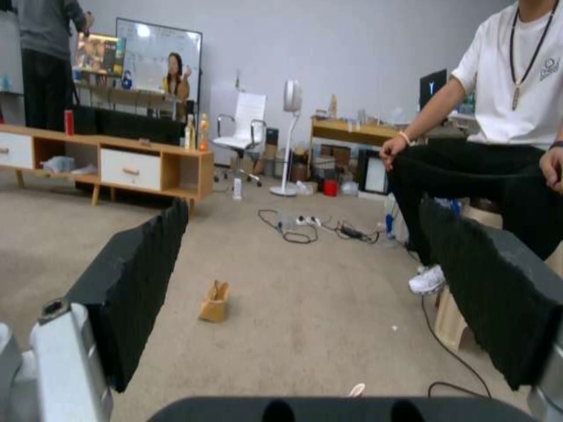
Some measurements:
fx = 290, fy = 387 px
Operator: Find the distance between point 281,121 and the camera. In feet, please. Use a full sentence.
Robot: Seen from the camera, point 281,121 lies at a depth of 15.3 feet.
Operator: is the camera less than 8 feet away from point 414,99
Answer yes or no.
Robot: No
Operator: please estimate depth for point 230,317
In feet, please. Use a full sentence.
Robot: Seen from the camera, point 230,317 lies at a depth of 3.7 feet.
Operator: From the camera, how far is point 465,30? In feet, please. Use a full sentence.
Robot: Point 465,30 lies at roughly 14.8 feet from the camera.
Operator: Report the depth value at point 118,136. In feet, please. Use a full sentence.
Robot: The picture puts point 118,136 at a depth of 7.1 feet.
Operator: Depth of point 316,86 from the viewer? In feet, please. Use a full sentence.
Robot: From the viewpoint of this photo, point 316,86 is 15.1 feet away.
